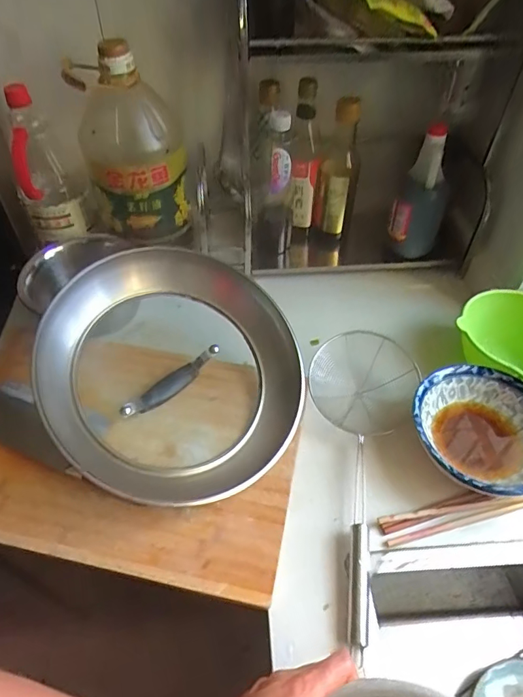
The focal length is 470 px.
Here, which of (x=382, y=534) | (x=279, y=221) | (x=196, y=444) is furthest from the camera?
(x=279, y=221)

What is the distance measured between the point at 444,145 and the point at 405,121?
105mm

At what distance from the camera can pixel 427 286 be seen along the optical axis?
0.821 metres

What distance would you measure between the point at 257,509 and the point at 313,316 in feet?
1.273

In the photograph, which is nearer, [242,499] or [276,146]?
[242,499]

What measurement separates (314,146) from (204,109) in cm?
21.5

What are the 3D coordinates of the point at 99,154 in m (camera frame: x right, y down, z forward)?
(-0.254, -0.303, 0.728)

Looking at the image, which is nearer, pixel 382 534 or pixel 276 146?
pixel 382 534

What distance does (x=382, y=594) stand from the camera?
0.574m

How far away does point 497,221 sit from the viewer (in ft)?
2.456

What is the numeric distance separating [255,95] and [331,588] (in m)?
0.671

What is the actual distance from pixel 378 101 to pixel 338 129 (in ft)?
0.274

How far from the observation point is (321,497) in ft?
1.905

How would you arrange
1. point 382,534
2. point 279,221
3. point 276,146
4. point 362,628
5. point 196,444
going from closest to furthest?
point 362,628 < point 382,534 < point 196,444 < point 276,146 < point 279,221

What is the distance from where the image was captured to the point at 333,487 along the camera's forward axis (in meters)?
0.585

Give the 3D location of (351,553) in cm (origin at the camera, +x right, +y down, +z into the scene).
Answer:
(10.1, 23.0, 52.2)

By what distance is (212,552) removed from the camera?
1.696 ft

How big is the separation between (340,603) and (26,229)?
0.732 meters

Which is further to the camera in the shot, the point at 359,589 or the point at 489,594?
the point at 489,594

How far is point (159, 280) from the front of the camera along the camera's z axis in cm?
62.3

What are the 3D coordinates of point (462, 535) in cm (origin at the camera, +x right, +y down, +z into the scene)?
(23.6, 21.9, 54.6)

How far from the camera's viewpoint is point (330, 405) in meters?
0.653

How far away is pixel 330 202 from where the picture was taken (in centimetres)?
79.6
